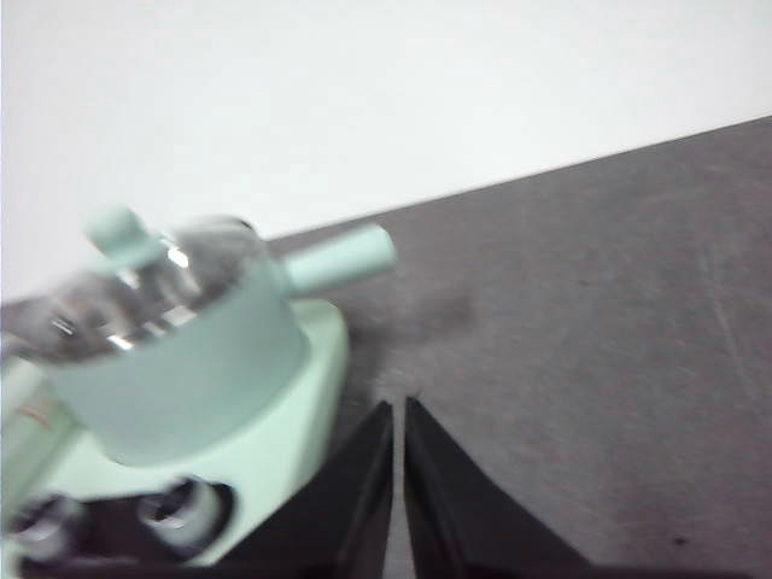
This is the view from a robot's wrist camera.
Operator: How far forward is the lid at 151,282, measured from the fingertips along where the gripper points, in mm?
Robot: The lid at 151,282: 218 millimeters.
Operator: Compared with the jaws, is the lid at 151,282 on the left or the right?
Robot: Easy: left.
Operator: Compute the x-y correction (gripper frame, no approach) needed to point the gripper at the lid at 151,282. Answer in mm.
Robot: Move 154 millimeters left and 49 millimeters down.
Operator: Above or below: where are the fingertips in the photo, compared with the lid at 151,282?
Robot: The fingertips appear below the lid at 151,282 in the photo.
